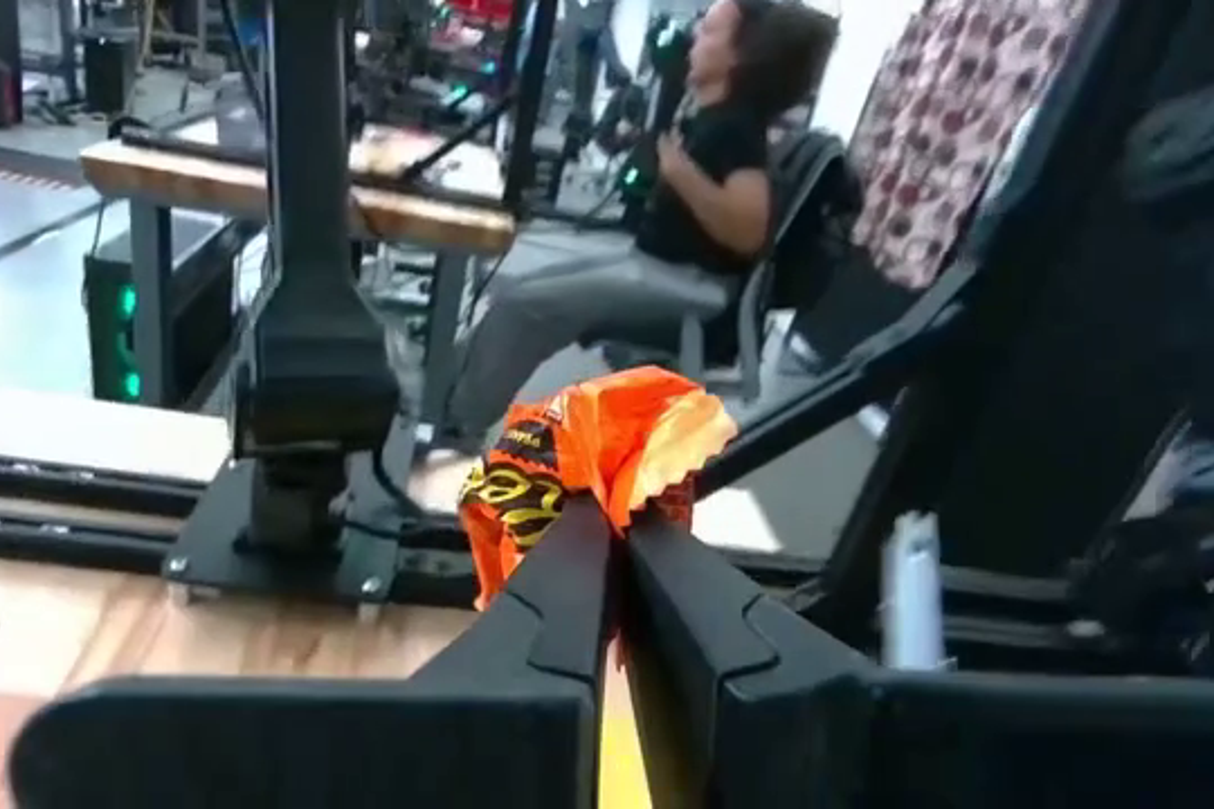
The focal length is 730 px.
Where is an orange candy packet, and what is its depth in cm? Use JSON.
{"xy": [583, 464], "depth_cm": 10.7}
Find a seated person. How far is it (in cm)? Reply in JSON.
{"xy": [713, 158], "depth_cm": 177.8}
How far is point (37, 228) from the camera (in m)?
3.275
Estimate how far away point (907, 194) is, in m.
3.169
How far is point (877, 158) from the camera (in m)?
3.364
